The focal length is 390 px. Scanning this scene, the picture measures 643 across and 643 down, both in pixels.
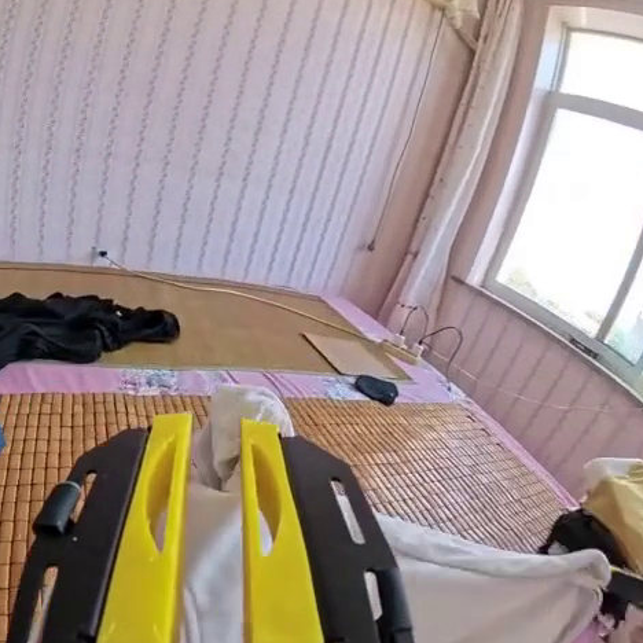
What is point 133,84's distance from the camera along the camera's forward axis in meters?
1.49

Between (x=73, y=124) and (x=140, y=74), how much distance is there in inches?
14.64

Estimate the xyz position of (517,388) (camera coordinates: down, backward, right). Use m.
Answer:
(0.312, -2.054, 1.100)

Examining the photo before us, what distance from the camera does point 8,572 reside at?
1.047ft

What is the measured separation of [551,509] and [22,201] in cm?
240.5

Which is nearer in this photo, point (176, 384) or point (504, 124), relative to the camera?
point (176, 384)

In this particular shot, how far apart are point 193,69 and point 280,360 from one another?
4.647ft

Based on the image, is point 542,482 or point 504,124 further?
point 504,124

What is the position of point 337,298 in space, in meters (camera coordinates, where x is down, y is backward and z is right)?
(-0.137, -2.386, 0.097)

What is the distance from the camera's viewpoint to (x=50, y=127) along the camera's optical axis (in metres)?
1.36

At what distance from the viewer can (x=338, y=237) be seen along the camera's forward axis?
90.84 inches

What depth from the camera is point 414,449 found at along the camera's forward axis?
107.9 centimetres

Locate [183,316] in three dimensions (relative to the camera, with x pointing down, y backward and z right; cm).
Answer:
(-2.9, -136.4, -49.6)

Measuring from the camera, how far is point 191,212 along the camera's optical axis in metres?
1.81

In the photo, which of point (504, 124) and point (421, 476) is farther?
point (504, 124)

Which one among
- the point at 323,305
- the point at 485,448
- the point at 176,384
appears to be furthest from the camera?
the point at 323,305

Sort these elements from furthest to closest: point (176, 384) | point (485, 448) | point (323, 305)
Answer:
point (323, 305) > point (485, 448) > point (176, 384)

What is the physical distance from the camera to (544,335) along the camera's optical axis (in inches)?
79.88

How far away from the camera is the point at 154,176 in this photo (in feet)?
5.50

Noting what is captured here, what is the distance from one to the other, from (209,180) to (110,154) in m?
0.48

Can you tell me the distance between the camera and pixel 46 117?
1.34 meters

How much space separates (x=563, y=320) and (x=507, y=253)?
64.2 cm

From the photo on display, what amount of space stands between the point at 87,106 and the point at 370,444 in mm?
1771
